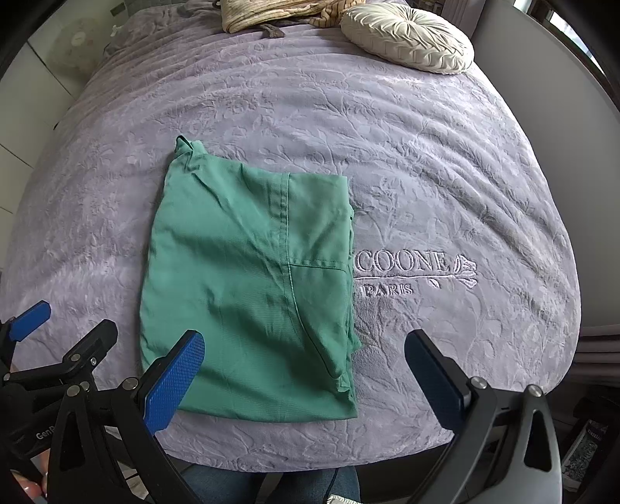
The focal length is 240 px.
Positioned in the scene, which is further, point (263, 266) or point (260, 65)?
point (260, 65)

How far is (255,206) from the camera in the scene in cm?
28.0

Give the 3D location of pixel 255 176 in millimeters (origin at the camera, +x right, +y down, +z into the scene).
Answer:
(-67, -108, 289)

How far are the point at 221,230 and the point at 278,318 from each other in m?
0.121

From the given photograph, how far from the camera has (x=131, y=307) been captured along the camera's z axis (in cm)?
29.2

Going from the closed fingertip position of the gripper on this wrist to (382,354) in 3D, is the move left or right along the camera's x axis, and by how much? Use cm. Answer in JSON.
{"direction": "right", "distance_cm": 8.5}

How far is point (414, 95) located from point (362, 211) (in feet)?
0.960

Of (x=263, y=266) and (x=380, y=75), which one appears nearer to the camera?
(x=263, y=266)

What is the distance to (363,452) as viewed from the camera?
222 mm

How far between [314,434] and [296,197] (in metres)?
0.289

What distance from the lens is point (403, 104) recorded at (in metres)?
0.342

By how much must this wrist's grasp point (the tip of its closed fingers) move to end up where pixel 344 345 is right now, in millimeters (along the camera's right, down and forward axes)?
(35, 46, 91)

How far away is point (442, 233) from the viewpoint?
29.6 centimetres

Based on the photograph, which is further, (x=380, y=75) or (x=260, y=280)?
(x=380, y=75)

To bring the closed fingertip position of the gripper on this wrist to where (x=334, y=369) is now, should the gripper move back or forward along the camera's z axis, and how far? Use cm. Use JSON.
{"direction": "forward", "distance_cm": 7.5}

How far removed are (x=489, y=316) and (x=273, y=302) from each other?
296mm

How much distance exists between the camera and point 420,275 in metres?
0.282

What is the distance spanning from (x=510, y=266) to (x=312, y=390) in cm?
34.7

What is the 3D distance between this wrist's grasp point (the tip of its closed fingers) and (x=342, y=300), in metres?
0.107

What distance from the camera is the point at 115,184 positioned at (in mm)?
326

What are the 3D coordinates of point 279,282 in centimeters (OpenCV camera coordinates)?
(-2.9, 2.3, 24.7)

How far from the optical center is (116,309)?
29.2 cm

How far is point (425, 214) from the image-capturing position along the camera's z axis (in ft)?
0.987

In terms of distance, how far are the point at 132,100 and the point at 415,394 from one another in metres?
0.791

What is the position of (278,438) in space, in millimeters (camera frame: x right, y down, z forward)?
(-36, 219, 232)
